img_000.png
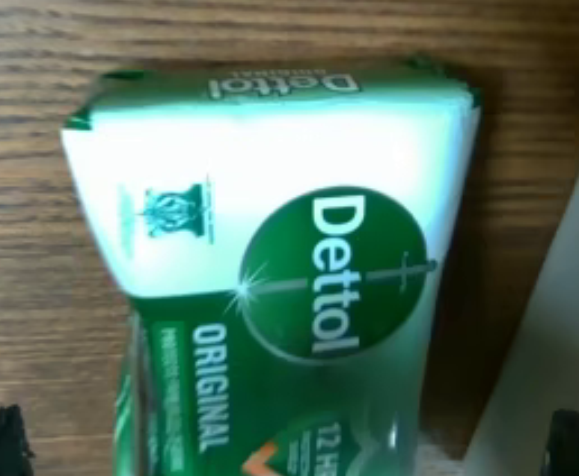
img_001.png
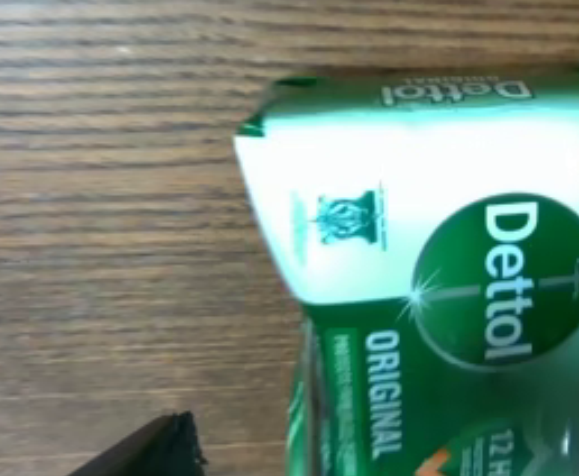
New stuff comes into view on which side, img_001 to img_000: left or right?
right
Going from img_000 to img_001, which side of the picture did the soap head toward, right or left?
right
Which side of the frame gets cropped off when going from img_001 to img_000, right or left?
left
